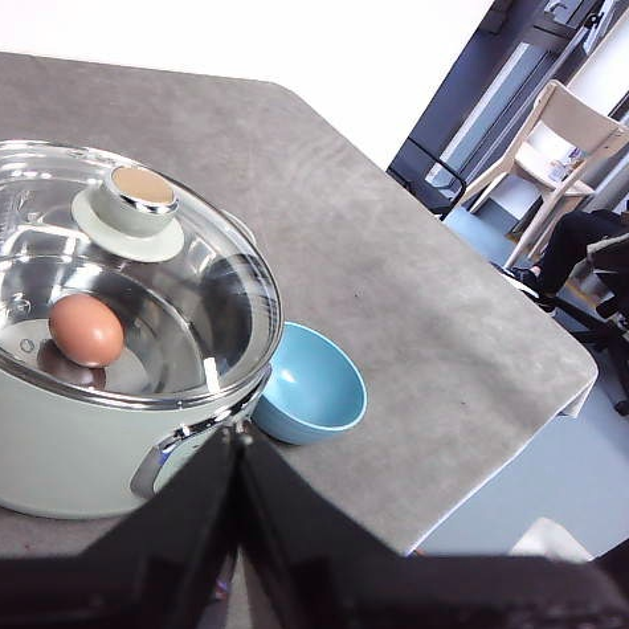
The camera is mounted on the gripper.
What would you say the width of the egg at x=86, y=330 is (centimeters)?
Maybe 4.7 centimeters.
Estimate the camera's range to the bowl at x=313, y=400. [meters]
That's 0.544 meters.
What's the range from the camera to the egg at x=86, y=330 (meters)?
Its depth is about 0.400 meters.
